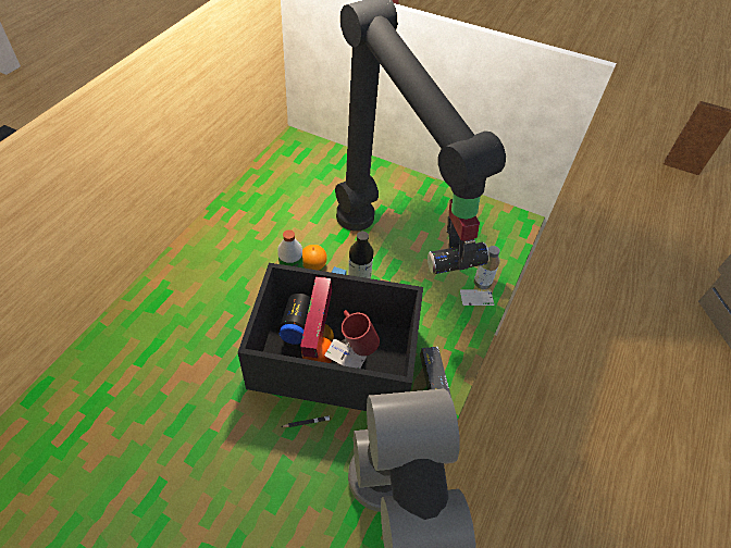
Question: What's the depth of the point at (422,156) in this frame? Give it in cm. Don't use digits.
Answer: One hundred eighty-two centimetres.

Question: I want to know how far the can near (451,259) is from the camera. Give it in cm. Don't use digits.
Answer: One hundred twenty-nine centimetres.

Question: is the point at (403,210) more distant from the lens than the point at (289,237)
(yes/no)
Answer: Yes.

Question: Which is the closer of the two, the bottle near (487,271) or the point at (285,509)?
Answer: The point at (285,509).

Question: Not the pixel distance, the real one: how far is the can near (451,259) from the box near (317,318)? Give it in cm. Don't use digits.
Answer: Thirty-three centimetres.

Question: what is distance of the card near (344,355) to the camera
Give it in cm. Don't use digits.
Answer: One hundred thirty centimetres.

